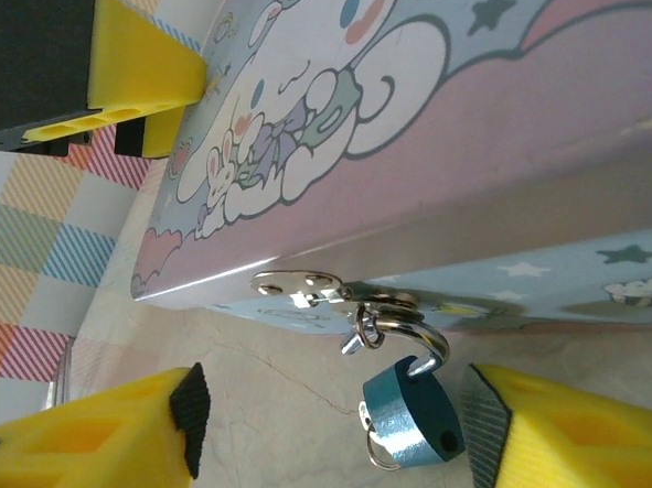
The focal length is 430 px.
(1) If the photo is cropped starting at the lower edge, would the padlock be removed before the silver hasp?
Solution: yes
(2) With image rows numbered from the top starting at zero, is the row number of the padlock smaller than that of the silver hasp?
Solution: no
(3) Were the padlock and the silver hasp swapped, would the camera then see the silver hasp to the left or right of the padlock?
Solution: right
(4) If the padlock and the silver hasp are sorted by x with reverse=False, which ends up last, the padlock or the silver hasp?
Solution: the padlock
